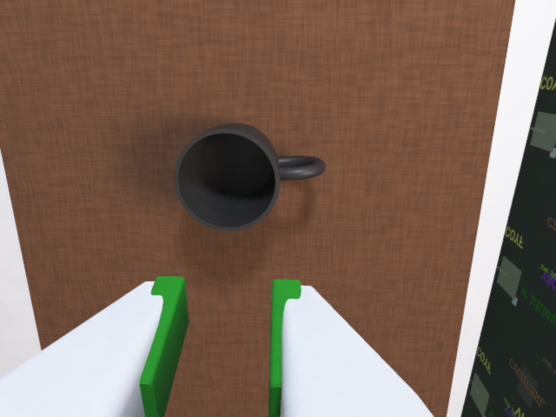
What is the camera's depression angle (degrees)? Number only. 71
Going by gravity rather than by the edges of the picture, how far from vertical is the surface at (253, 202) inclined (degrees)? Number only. 5
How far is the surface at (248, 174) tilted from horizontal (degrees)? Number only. 0
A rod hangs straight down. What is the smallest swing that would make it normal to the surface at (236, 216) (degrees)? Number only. 88
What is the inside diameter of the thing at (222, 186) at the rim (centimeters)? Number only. 7.1
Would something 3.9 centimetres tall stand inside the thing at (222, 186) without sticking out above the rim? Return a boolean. true
